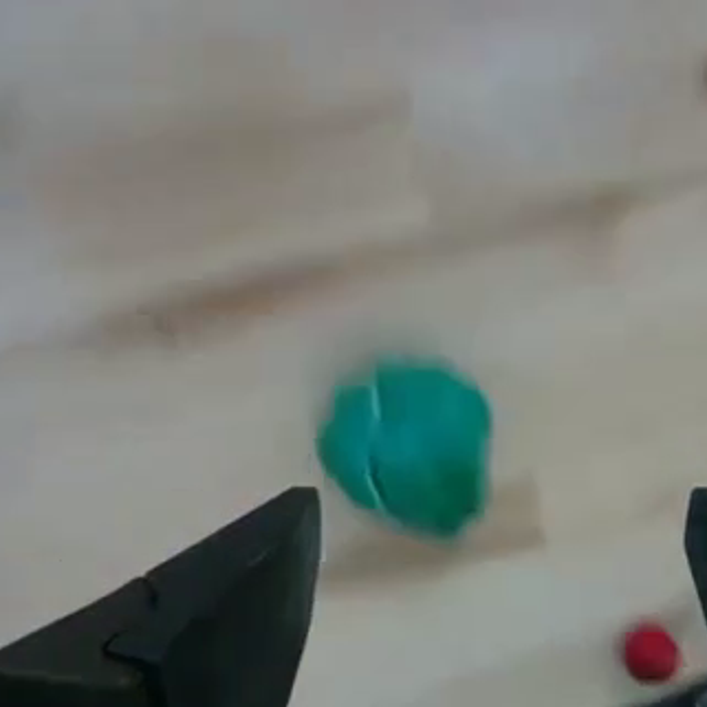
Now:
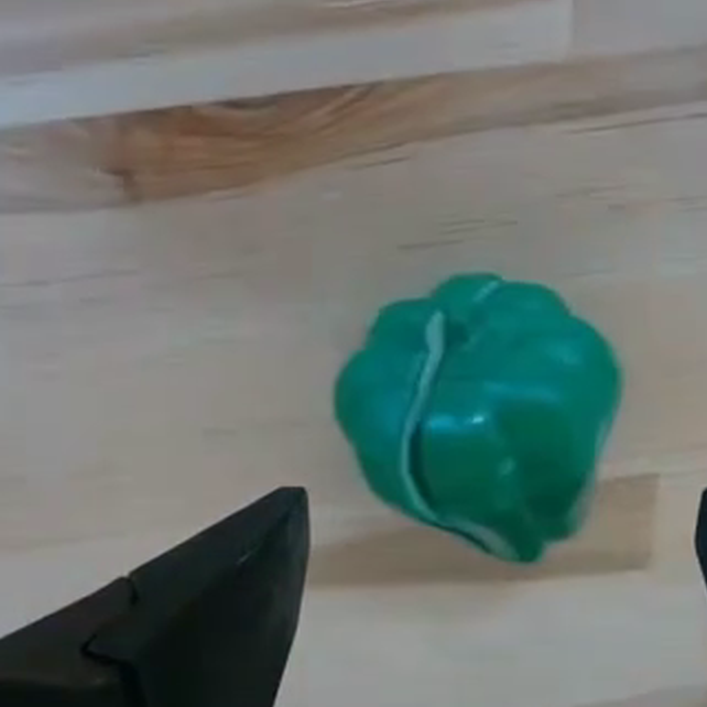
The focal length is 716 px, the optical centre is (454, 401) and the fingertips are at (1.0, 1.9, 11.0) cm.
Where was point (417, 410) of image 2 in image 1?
[371, 450]
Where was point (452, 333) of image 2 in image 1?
[385, 403]
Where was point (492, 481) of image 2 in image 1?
[421, 484]
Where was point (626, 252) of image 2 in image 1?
[481, 334]
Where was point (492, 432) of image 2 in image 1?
[422, 459]
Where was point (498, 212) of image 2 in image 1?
[398, 323]
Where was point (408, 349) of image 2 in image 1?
[359, 415]
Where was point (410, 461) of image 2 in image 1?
[373, 481]
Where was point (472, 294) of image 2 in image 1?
[390, 375]
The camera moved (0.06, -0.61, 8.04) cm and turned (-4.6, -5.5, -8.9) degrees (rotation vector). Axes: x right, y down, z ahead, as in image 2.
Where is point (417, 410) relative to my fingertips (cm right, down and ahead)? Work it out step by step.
Same point in image 1: (371, 450)
Lens distortion: small
With the camera's turn undone = (371, 450) rotated by (4.6, 5.5, 8.9) degrees = (438, 384)
Shift in y = 384 - 410 = -26 px
Pixels from centre = 384 - 401 = -17 px
Depth = (focal length * move down - pixels from centre * move ahead) / shift = (716 * (-0.61) - (-17) * 8.04) / (-26) = (-436.76 - (-136.68)) / (-26) = -300.08 / (-26) = 11.5 cm
Right of the camera = (x - centre x) * depth / focal length = (417 - 454) * 11.5 / 716 = -0.6 cm
Down from the camera = (y - centre y) * depth / focal length = (410 - 401) * 11.5 / 716 = 0.1 cm
From the fingertips = (right, down, depth) - fingertips = (-0.6, 0.1, 11.5) - (1.0, 1.9, 11.0) = (-1.6, -1.8, 0.5) cm
Between the fingers? maybe
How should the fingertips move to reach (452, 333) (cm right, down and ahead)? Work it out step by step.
Same point in image 1: (385, 403)
Lens distortion: small
With the camera's turn undone = (385, 403) rotated by (4.6, 5.5, 8.9) degrees = (459, 340)
Shift in x = 459 - 452 = 7 px, too small to triangulate
Estimated depth ~ 12.7 cm
Right of the camera = (x - centre x) * depth / focal length = (452 - 454) * 12.7 / 716 = 0.0 cm
Down from the camera = (y - centre y) * depth / focal length = (333 - 401) * 12.7 / 716 = -1.2 cm
From the fingertips = (right, down, depth) - fingertips = (0.0, -1.2, 12.7) - (1.0, 1.9, 11.0) = (-1.0, -3.1, 1.7) cm
Between the fingers? no
